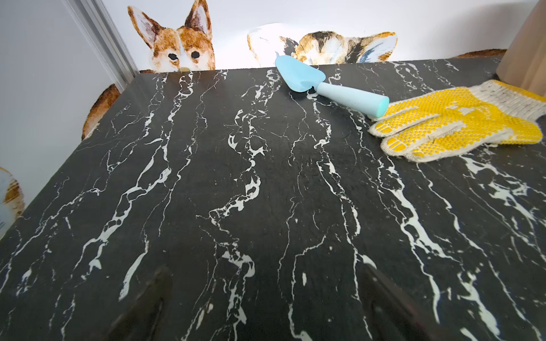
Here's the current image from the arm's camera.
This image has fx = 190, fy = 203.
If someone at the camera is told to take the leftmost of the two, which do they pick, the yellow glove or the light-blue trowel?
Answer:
the light-blue trowel
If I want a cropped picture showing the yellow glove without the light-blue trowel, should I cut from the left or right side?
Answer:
left
